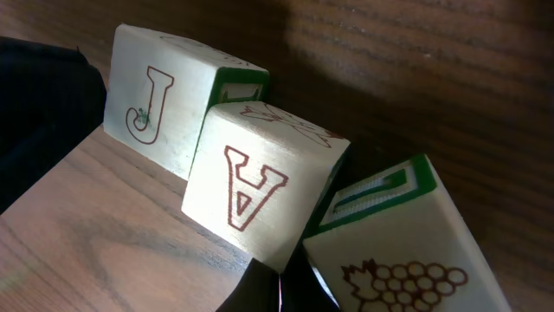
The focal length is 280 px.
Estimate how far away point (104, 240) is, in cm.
13.6
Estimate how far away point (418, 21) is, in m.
0.068
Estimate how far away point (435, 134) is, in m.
0.073
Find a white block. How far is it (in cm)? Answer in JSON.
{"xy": [268, 155], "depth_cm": 5.8}
